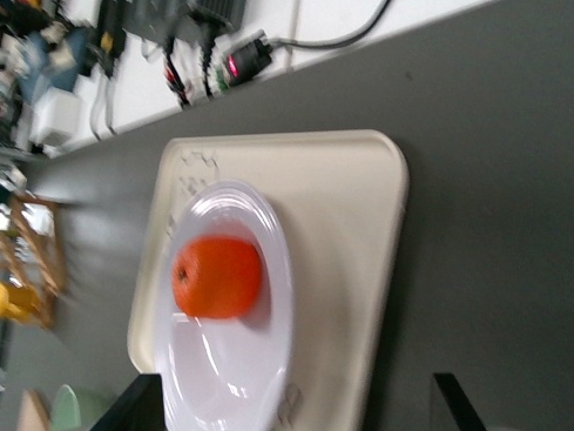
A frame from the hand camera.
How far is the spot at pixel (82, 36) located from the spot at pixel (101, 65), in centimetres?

~21.3 cm

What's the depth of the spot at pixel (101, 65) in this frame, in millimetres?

The camera is 940 mm from the spot at pixel (101, 65).

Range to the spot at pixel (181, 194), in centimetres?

52.8 cm from the camera.

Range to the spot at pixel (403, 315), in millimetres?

Depth: 258 mm.

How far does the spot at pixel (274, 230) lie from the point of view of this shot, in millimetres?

The depth is 315 mm.

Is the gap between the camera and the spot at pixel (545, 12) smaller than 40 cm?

yes

